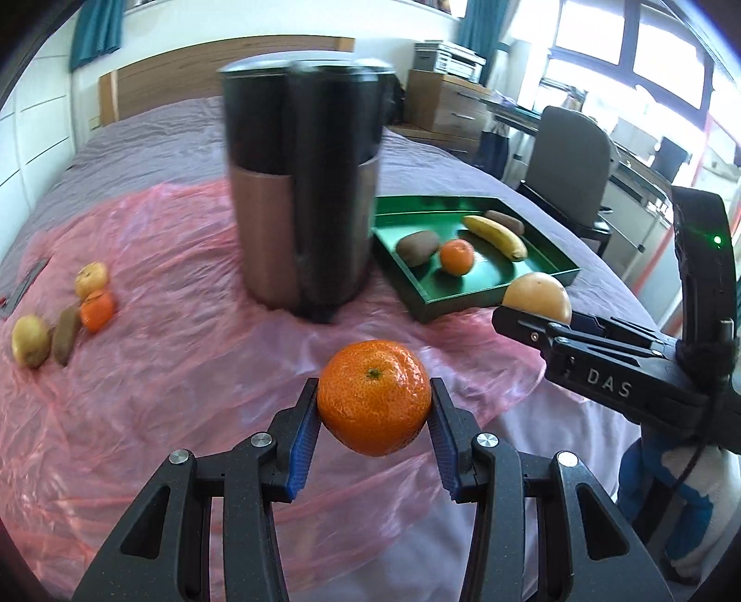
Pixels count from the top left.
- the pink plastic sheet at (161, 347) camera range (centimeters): 21.2
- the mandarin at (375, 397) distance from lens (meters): 0.089
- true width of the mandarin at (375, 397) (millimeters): 42
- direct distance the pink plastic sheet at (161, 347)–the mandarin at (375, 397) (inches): 9.1
